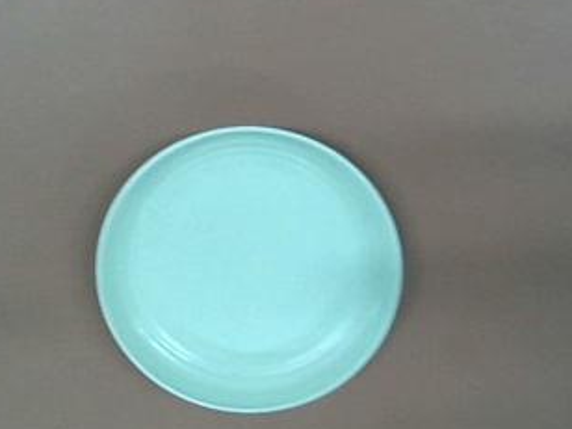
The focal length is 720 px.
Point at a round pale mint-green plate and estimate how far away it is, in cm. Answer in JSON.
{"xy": [249, 270], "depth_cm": 48.7}
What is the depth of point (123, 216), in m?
0.46
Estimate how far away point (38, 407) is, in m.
0.52
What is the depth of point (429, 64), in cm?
45.6
